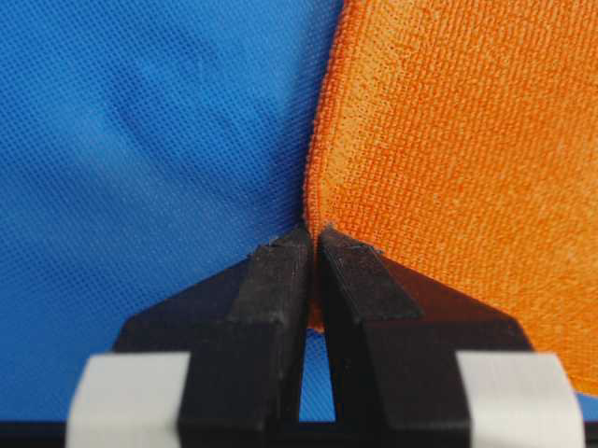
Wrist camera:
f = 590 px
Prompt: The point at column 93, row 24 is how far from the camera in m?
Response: roughly 0.142 metres

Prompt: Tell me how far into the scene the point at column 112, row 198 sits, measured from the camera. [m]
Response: roughly 0.151 metres

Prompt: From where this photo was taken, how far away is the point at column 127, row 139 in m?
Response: roughly 0.149 metres

